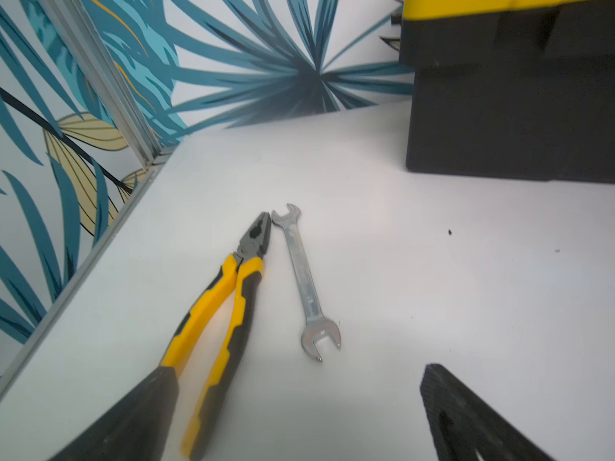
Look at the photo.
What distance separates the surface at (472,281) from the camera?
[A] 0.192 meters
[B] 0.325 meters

[A] 0.192 meters

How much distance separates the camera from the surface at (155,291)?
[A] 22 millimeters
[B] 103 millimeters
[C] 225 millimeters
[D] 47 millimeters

[C] 225 millimeters

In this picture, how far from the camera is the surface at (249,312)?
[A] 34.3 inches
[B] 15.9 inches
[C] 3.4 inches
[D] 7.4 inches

[D] 7.4 inches

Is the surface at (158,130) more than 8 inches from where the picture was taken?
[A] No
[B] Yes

[B] Yes

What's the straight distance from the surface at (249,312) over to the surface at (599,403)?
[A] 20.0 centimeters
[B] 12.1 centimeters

[A] 20.0 centimeters

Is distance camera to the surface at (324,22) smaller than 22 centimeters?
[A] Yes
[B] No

[B] No

